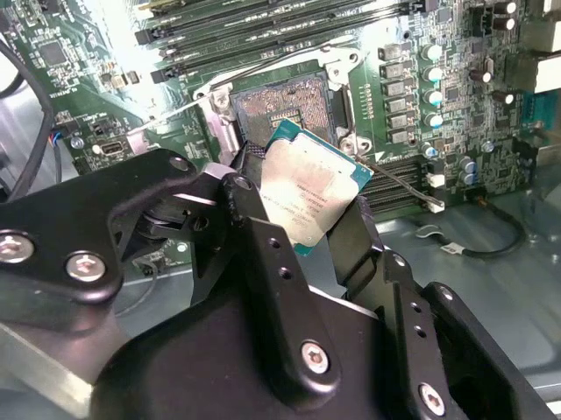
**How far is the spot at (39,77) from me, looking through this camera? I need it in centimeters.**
20.5 centimeters.

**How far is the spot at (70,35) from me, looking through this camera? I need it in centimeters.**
19.5 centimeters.

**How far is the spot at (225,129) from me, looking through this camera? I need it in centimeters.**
21.6 centimeters.

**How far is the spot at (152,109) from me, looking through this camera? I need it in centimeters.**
21.7 centimeters.

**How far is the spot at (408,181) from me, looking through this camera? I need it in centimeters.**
24.4 centimeters.

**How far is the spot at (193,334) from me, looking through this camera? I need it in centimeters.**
6.5 centimeters.

